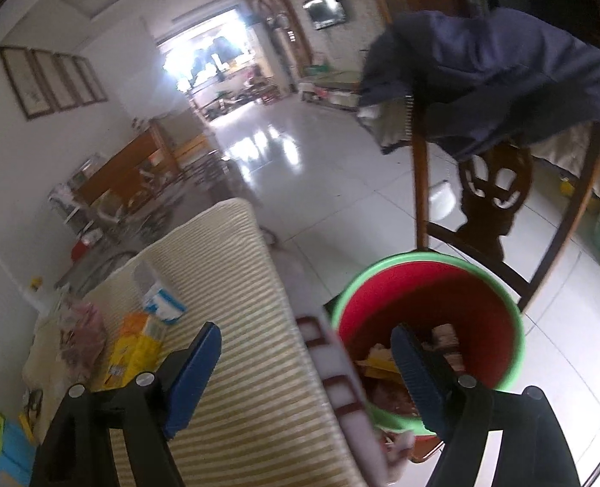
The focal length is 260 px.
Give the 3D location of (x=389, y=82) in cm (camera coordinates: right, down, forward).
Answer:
(17.1, -31.9, 42.6)

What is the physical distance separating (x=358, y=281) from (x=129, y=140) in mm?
3341

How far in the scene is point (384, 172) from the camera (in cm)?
170.0

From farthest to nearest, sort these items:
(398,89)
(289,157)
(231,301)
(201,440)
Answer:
(289,157)
(398,89)
(231,301)
(201,440)

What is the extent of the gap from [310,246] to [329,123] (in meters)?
1.855

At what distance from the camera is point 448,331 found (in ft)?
1.210

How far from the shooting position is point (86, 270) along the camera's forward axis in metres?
0.615

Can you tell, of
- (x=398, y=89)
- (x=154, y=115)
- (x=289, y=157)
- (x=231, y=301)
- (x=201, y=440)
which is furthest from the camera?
(x=154, y=115)

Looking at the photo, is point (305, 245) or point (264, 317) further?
point (305, 245)

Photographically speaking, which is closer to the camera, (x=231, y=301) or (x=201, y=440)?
(x=201, y=440)

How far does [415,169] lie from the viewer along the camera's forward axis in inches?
21.08

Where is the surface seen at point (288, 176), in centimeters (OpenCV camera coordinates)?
(-10.0, -55.7, 212.9)

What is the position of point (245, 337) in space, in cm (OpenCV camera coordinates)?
(-5.7, 9.7, 25.7)

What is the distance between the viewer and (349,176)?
1.808 metres

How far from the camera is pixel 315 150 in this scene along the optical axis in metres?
2.295

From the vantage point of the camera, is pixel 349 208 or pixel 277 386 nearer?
pixel 277 386

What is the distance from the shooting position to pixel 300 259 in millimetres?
1417

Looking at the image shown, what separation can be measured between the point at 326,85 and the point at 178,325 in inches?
128.35

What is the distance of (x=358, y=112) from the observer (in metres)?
0.579

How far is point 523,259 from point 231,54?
5457 millimetres

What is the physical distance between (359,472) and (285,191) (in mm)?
1925

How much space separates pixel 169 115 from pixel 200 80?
71.15 inches

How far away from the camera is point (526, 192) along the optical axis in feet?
1.087
